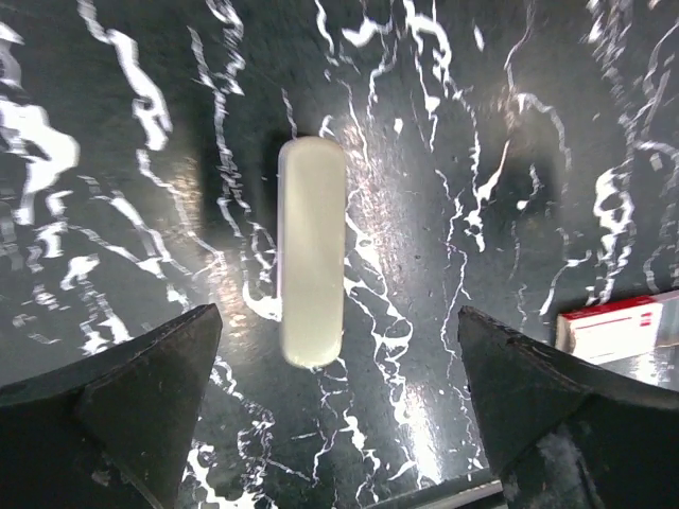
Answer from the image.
Seen from the camera, of point (255, 474) and point (225, 36) the further one is point (255, 474).
The straight-line distance between point (534, 318) and point (225, 36) is 24.6 cm.
Point (199, 284) lies at roughly 22.7 cm from the camera.
